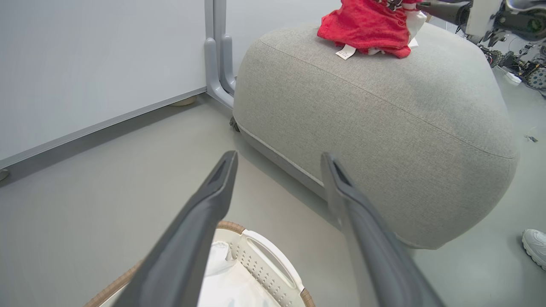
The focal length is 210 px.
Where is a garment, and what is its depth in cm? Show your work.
Position in the image: (367, 24)
Opposite edges: (319, 28), (418, 28)
Size in the image = 418 − 319 = 99 px
Physical size ≈ 17.9 cm
Distance from the camera = focal length × physical size / size in the image = 210 × 17.9 / 99 = 38.0 cm
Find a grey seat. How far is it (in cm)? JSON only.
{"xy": [406, 115], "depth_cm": 32.5}
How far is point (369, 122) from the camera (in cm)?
34.8
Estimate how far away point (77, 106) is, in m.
0.481
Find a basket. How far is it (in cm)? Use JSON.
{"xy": [279, 279], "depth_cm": 31.8}
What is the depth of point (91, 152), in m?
0.566
